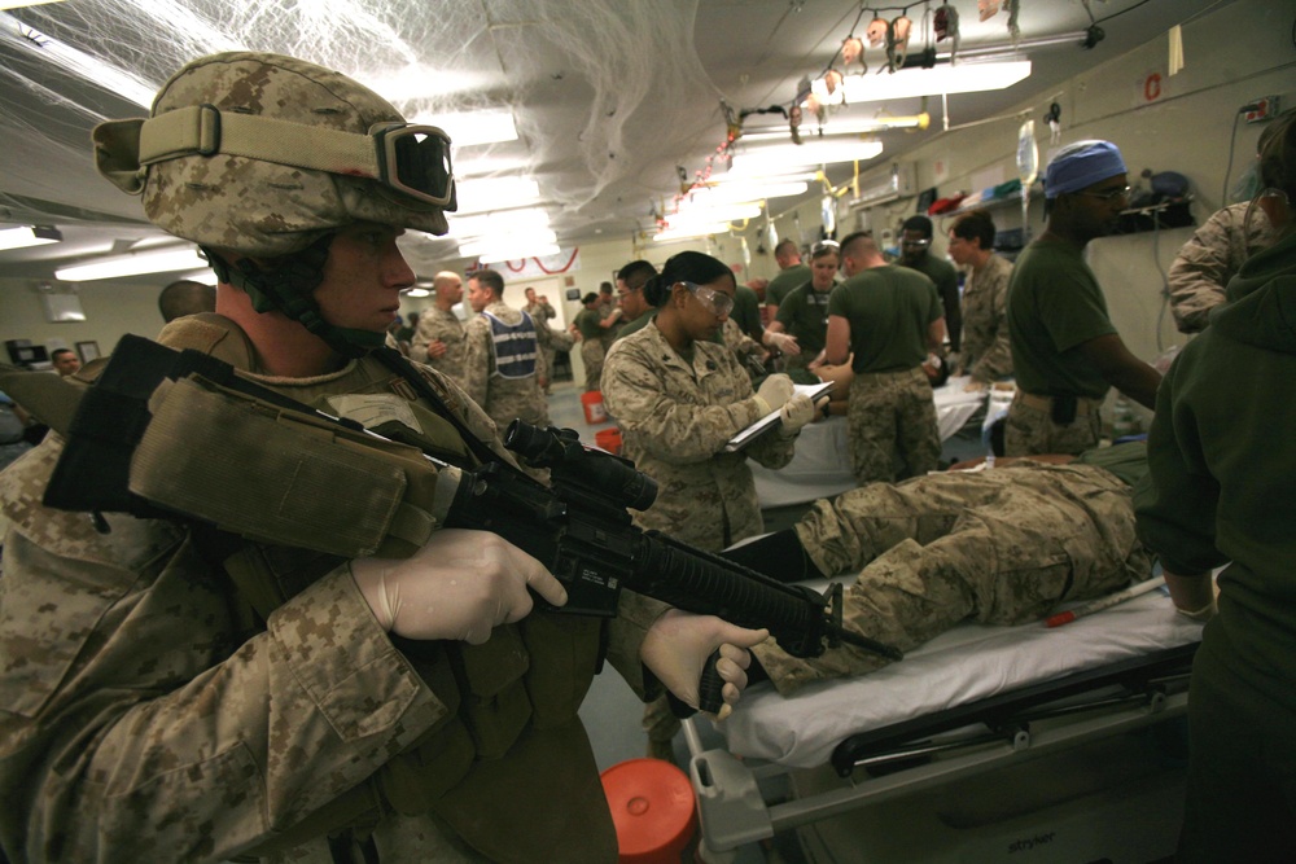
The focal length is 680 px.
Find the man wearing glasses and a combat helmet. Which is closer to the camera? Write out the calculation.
Man wearing glasses: pixel (1069, 312), depth ≈ 146.7 cm
Combat helmet: pixel (276, 174), depth ≈ 60.3 cm
Depths: 60.3 < 146.7
Closer: combat helmet
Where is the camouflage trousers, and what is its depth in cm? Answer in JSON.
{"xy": [963, 557], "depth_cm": 114.1}
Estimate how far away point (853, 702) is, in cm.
100.2
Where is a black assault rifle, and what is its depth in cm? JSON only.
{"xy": [486, 504], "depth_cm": 63.3}
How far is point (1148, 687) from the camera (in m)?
1.052
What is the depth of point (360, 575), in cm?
56.2
